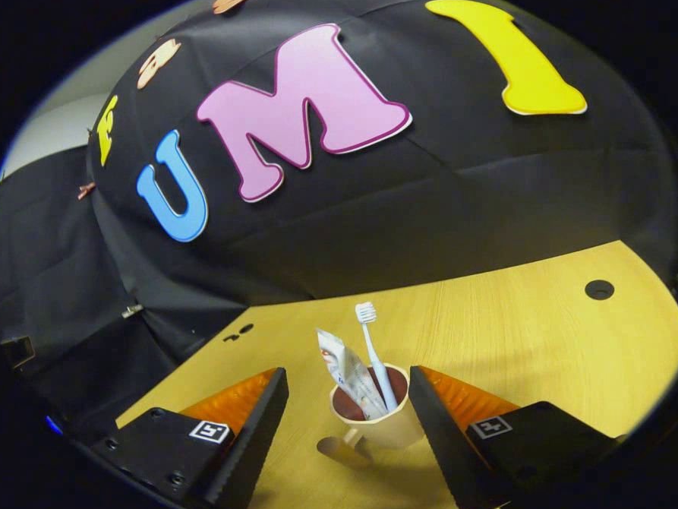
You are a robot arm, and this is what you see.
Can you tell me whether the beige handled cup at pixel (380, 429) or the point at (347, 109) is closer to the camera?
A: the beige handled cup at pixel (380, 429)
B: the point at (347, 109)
A: the beige handled cup at pixel (380, 429)
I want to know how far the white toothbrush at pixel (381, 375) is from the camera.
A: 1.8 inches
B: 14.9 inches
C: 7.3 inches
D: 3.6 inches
C: 7.3 inches
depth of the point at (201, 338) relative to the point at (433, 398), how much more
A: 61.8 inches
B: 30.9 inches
B: 30.9 inches
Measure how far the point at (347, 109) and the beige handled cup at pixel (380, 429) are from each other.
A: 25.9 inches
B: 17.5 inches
B: 17.5 inches
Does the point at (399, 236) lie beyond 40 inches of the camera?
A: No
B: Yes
A: No
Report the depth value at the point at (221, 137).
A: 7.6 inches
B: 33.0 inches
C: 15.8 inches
C: 15.8 inches
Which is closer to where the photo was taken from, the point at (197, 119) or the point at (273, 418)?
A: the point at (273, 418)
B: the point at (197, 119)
A: the point at (273, 418)
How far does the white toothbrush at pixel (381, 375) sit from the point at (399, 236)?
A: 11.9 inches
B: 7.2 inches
A: 11.9 inches
